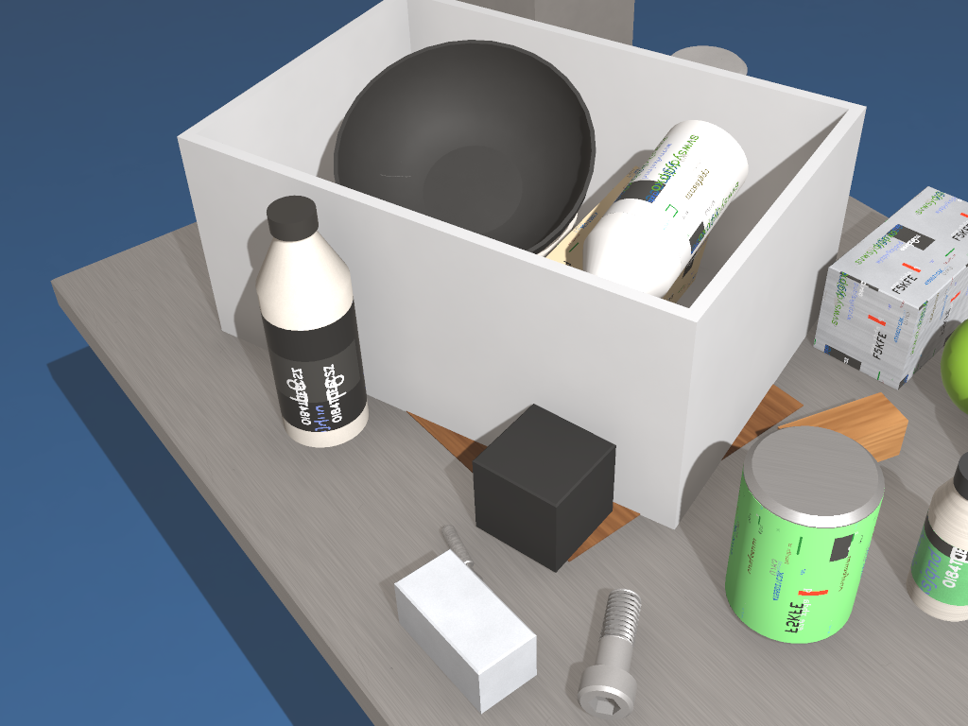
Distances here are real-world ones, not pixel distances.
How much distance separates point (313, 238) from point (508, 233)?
0.593ft

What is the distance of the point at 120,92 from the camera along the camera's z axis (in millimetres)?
2487

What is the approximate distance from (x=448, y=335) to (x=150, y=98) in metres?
1.880

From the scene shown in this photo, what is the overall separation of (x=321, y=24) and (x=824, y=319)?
6.703 ft

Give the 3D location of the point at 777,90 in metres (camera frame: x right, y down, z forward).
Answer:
(0.200, -0.186, 0.832)

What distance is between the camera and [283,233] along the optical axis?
2.395 feet

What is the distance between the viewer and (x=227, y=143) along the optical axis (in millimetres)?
845

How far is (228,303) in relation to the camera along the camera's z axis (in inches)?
35.41

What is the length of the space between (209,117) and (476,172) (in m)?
0.196

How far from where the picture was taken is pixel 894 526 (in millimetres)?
762

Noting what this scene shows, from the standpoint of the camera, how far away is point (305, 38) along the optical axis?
263.6cm

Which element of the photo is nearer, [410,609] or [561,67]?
[410,609]

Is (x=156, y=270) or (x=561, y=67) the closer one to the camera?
(x=561, y=67)

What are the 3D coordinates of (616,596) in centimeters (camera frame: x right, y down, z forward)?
(7.6, 13.5, 70.1)

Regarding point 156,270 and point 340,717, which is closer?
point 156,270

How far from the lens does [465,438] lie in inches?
32.70

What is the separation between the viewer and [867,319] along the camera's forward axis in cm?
83.9
